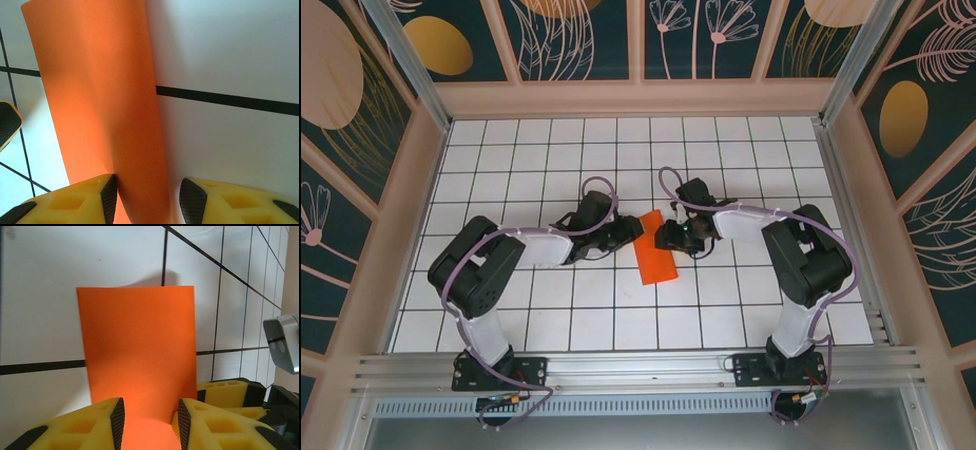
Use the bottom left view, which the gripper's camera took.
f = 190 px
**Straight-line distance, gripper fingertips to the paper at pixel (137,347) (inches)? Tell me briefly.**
Roughly 1.6 in.

